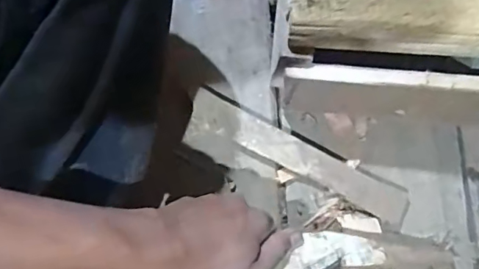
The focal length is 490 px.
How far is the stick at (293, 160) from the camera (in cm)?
49.4
